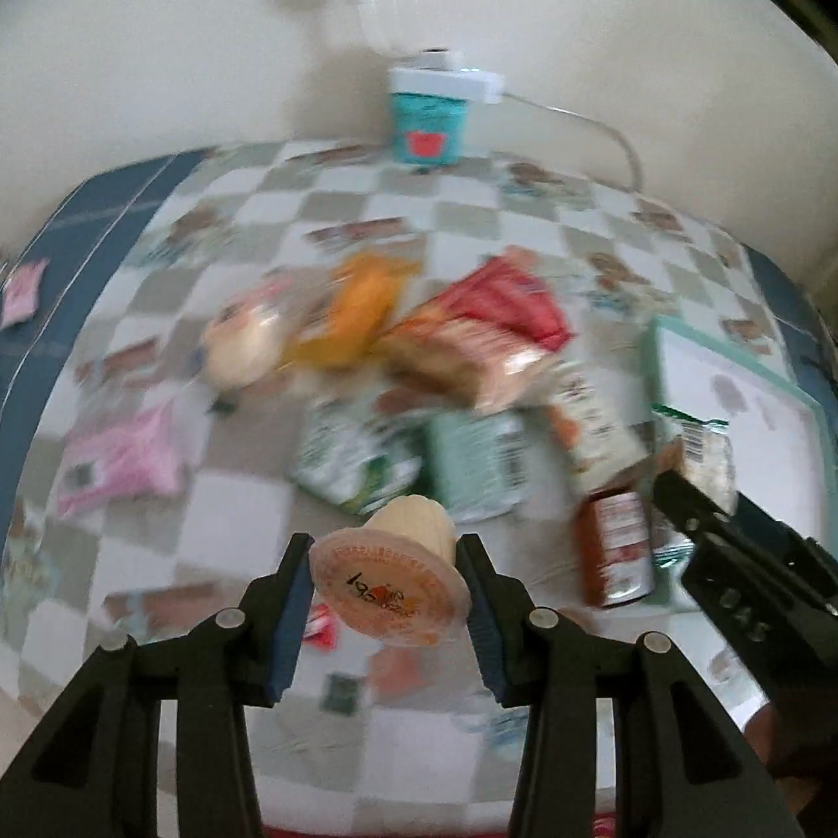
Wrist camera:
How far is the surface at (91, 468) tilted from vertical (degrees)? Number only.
77
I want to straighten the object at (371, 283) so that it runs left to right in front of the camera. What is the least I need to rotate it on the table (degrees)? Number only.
63
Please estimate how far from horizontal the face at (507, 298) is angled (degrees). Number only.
15
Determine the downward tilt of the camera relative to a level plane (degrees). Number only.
64
